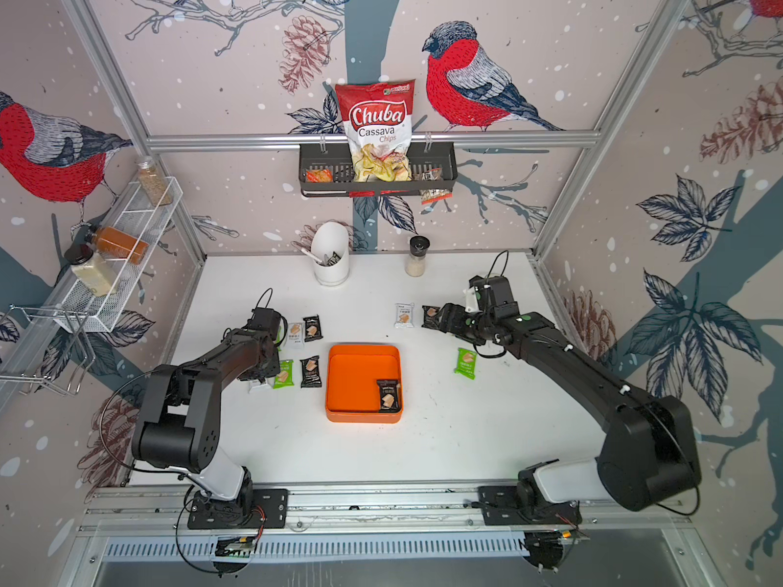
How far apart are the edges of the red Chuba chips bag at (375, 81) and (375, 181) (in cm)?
22.0
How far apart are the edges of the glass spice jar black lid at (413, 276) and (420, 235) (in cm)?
13.5
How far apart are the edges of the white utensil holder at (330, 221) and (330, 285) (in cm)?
19.6
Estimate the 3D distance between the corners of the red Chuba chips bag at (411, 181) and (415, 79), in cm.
22.5
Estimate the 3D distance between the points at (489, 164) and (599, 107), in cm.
28.4
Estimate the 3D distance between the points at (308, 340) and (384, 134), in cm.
57.8
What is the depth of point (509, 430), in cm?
86.5
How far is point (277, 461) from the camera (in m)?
0.82
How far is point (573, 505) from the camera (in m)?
0.74
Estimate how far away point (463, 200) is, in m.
1.15
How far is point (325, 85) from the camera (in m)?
0.87
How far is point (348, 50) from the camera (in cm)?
81.7
